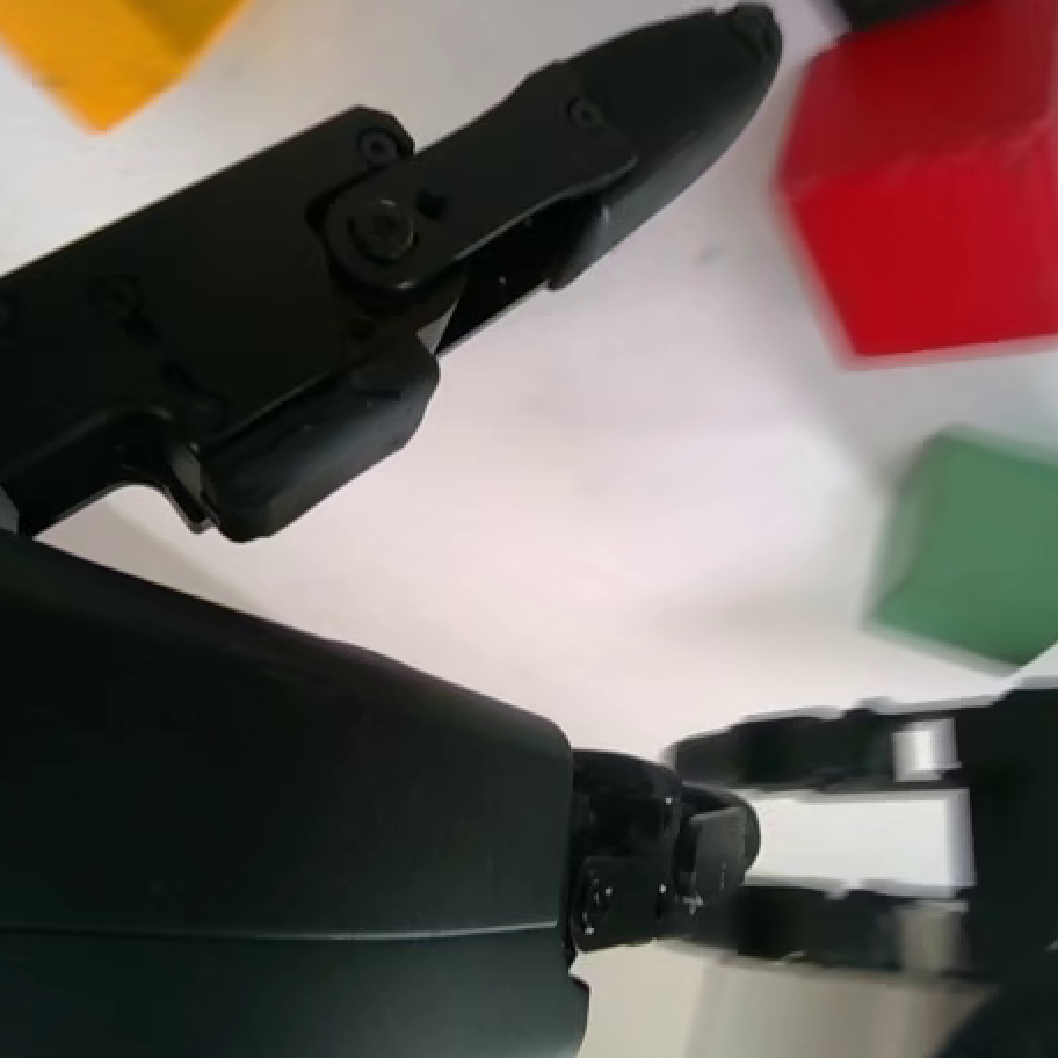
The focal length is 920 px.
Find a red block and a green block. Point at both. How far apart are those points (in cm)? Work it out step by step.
Red block: at (933, 177), depth: about 15.0 cm
Green block: at (984, 564), depth: about 25.4 cm
Difference in the image plane: about 9.6 cm
Depth difference = 25.4 - 15.0 = 10.4 cm
Distance = sqrt(difference in the image plane^2 + depth difference^2) = sqrt(9.6^2 + 10.4^2) = 14.2 cm
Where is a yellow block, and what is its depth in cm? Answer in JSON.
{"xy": [110, 24], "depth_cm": 19.2}
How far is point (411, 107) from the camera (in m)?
0.24
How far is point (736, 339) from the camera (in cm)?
26.6
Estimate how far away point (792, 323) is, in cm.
25.4
